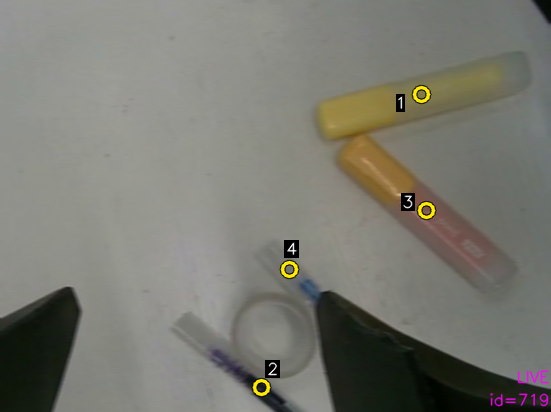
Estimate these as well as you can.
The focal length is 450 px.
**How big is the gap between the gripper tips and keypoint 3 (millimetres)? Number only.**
167

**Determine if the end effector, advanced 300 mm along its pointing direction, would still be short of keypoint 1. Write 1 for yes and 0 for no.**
0

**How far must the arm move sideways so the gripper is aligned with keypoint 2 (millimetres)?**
right: 34

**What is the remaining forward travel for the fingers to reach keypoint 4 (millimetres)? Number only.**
86

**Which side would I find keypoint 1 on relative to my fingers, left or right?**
right

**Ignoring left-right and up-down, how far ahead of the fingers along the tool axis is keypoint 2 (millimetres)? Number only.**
28

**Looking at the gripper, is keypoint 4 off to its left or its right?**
right

